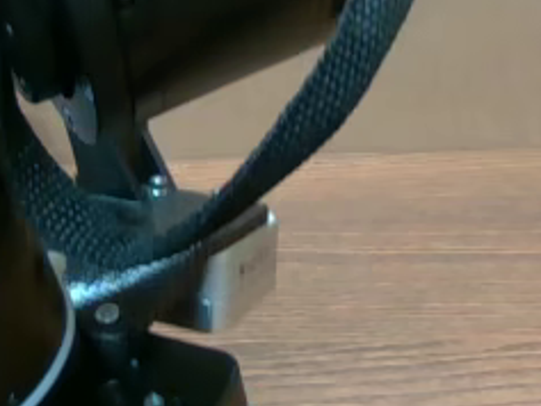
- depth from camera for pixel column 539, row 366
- Approx. 381 mm.
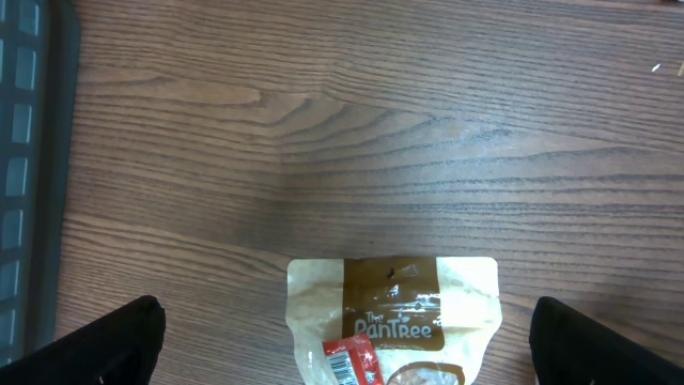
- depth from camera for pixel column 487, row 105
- Approx. 248 mm.
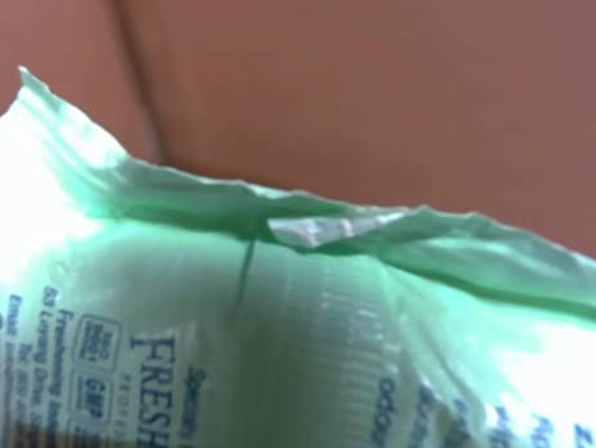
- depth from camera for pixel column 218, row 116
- Approx. 574 mm.
